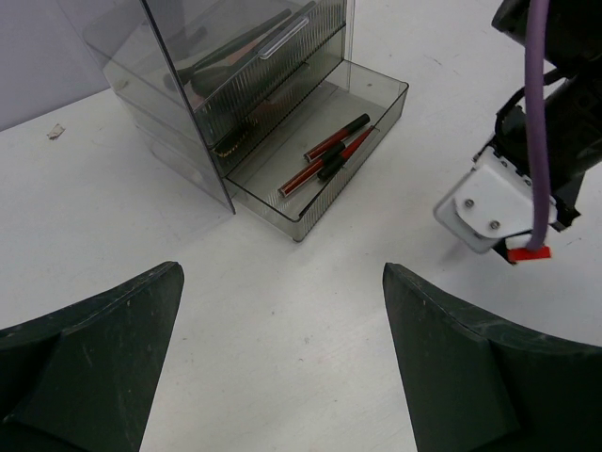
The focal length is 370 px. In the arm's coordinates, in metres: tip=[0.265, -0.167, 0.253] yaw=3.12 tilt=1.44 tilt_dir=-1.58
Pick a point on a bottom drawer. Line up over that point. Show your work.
Bottom drawer: pixel (354, 91)
Going straight down, the gripper lands at: (304, 378)
Error right in the picture ≈ 0.073 m
Error up in the picture ≈ 0.378 m
Picture right, in the arm's axes = (cos(yaw), sin(yaw)) = (cos(3.12), sin(3.12)) = (-1.000, 0.022)
Picture up, in the arm's axes = (-sin(yaw), cos(yaw)) = (-0.022, -1.000)
Move = error right × picture right + error up × picture up = 0.073 × (-1.000, 0.022) + 0.378 × (-0.022, -1.000) = (-0.081, -0.376) m
Goal = tip + move = (0.265, -0.167) + (-0.081, -0.376) = (0.184, -0.543) m
Length of the move = √((-0.081)² + (-0.376)²) = 0.385 m
Lined up already (within 0.02 m)? 0.385 ≥ 0.02, so no
